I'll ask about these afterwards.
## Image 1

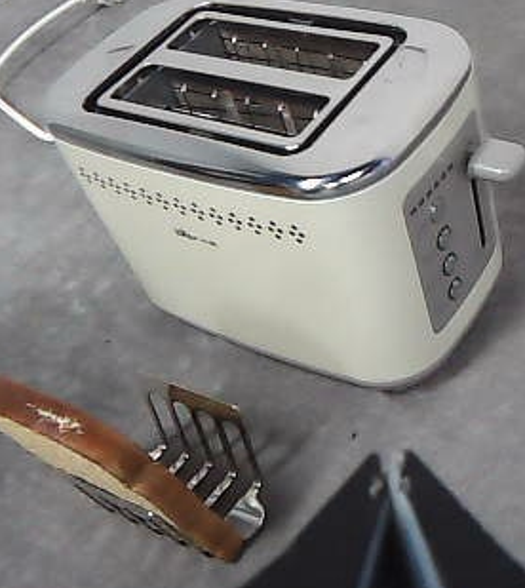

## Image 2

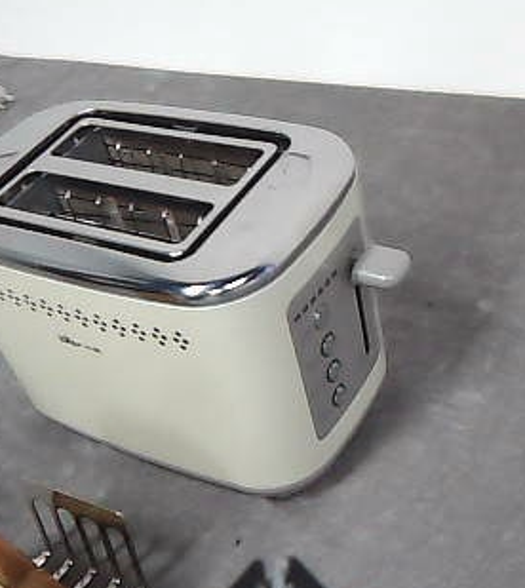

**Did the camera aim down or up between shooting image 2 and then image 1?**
down

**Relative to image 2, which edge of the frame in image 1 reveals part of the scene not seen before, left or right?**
left

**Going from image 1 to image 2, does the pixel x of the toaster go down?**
yes

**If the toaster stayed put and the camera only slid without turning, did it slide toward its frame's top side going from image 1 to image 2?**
yes

